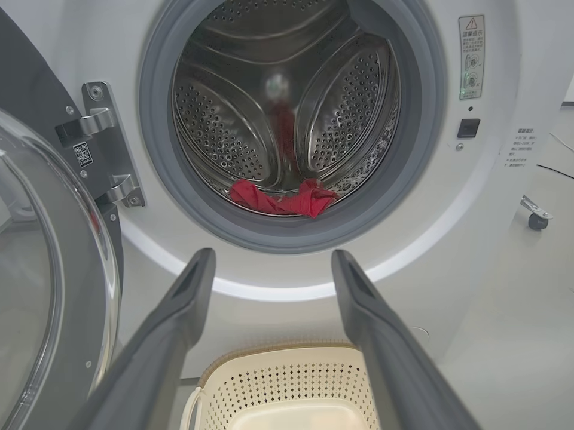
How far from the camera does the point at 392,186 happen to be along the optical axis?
1.108ft

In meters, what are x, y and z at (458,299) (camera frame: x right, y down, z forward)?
(0.246, 0.122, 0.428)

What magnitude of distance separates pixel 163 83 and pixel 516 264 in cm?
90.0

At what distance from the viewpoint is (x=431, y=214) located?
1.185ft

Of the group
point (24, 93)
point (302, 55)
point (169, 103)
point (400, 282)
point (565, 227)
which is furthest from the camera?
point (565, 227)

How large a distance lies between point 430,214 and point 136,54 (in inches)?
14.03

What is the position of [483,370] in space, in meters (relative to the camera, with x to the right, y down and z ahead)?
(0.345, 0.274, 0.519)

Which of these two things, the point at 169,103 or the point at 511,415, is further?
the point at 511,415

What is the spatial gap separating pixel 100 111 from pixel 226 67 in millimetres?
343

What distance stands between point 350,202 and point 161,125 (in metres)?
0.238

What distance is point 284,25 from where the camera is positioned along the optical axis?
472 mm

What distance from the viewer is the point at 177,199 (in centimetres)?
32.8

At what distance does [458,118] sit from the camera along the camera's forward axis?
0.985ft

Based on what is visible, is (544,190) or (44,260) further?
(544,190)

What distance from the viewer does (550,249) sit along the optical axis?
81.1 centimetres

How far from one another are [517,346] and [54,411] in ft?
2.342

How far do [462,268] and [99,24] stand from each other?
18.91 inches

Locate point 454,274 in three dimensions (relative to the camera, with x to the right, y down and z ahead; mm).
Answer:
(224, 80, 399)

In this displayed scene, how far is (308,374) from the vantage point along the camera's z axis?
1.469ft

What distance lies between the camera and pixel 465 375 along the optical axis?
1.675 feet

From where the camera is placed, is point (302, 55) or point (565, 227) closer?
point (302, 55)

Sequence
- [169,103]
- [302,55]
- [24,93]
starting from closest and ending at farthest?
[24,93], [169,103], [302,55]

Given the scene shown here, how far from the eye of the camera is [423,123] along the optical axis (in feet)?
0.981
